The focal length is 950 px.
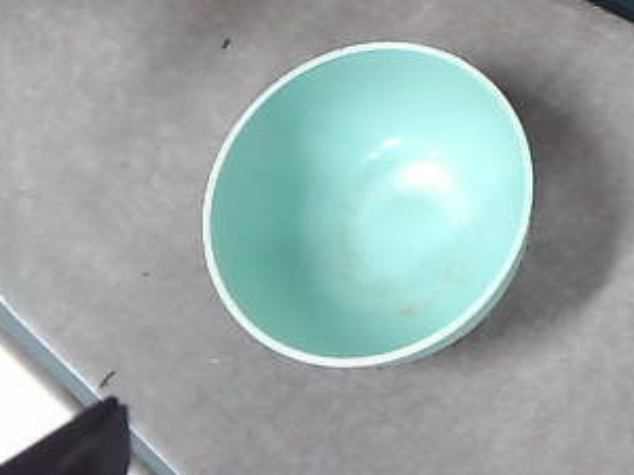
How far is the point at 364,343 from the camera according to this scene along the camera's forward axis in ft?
1.14

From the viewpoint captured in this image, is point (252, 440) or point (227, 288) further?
point (252, 440)

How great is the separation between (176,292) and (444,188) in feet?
0.40

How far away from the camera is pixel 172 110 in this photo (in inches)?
17.30

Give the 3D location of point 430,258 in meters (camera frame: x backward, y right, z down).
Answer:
(-0.369, 0.044, 0.008)

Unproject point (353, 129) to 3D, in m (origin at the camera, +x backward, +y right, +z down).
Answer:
(-0.377, 0.015, -0.043)

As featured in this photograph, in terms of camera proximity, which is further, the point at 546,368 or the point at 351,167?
the point at 351,167

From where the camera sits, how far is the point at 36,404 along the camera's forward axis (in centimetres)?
41.3

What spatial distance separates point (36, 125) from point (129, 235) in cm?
8.4

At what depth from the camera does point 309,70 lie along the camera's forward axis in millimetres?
354

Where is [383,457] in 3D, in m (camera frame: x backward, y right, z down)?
(-0.352, 0.025, 0.081)

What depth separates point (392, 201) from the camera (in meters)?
0.38

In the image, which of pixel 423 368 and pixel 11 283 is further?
pixel 11 283

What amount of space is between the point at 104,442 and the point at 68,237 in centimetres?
33.2

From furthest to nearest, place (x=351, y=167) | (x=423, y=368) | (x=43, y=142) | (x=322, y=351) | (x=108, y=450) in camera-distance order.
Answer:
1. (x=43, y=142)
2. (x=351, y=167)
3. (x=423, y=368)
4. (x=322, y=351)
5. (x=108, y=450)

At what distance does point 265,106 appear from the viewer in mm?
359

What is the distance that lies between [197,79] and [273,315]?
0.14 metres

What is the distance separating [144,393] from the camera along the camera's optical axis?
397mm

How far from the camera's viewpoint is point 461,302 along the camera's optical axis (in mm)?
351

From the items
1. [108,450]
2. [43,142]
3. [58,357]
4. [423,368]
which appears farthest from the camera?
[43,142]

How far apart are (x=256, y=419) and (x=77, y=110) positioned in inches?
7.05

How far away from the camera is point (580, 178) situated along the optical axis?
0.36m

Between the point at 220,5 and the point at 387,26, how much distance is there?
86 mm
